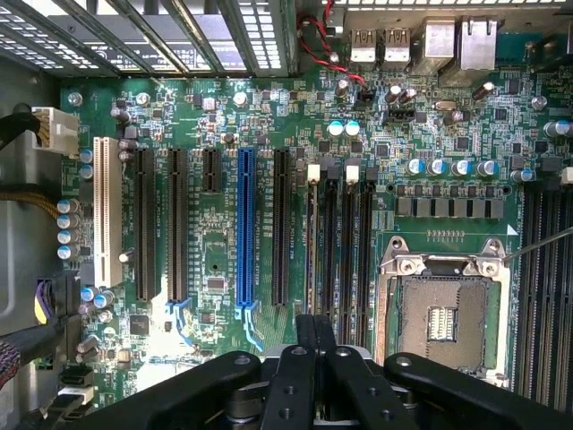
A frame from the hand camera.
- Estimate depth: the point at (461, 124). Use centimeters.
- Its depth is about 20.0 centimeters.
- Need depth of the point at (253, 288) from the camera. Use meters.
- The depth is 0.211 meters.
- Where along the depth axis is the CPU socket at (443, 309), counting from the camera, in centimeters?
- Maybe 20.4 centimeters.
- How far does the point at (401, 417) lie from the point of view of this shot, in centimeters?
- The point at (401, 417) sits about 7.3 centimeters away.
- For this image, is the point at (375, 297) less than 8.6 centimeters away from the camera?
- no
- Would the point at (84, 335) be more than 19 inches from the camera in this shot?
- no
